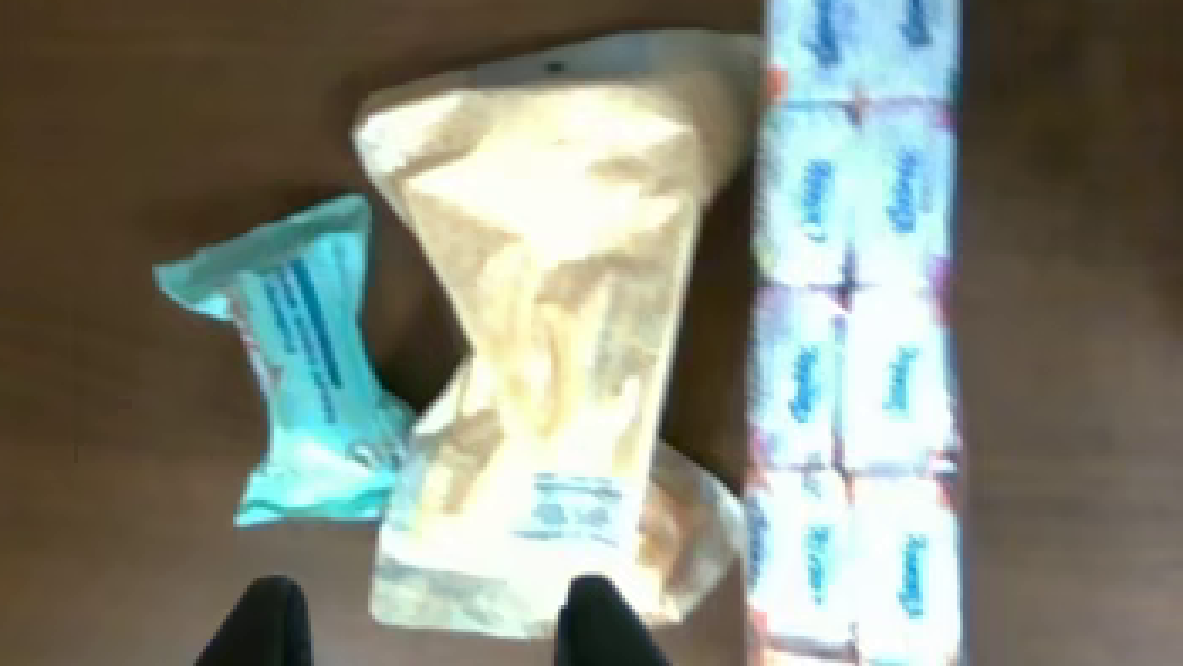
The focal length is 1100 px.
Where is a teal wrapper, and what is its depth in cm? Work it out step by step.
Pixel: (268, 282)
Endpoints: (257, 228), (354, 520)
Size in pixels = sqrt((354 - 257)**2 + (520 - 228)**2) = 308 px
True size ~ 11.7 cm
Distance = focal length * true size / size in pixels = 1100 * 11.7 / 308 = 41.8 cm
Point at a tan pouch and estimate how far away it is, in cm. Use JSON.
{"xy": [556, 157], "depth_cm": 39.0}
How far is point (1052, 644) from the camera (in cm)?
36.1
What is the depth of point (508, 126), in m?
0.395
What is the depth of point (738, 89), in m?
0.399
